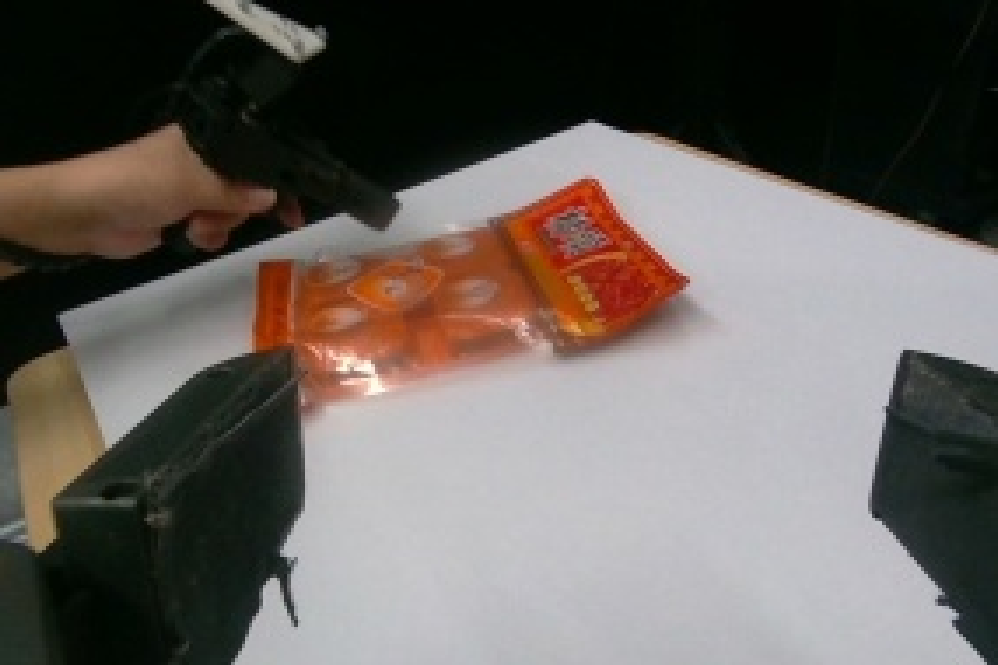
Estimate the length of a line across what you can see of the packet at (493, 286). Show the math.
Physical size ≈ 25.3 cm
Edges: (258, 349), (648, 246)
Size in pixels = √((648 - 258)² + (349 - 246)²) = 403 px
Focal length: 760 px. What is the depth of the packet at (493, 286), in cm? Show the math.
Distance = focal length · physical size / size in pixels = 760 · 25.3 / 403 = 47.7 cm
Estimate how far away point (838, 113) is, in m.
1.450
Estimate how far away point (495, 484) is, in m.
0.363
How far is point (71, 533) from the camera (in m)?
0.063
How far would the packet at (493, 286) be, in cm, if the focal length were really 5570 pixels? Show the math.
Distance = focal length · physical size / size in pixels = 5570 · 25.3 / 403 = 349.7 cm
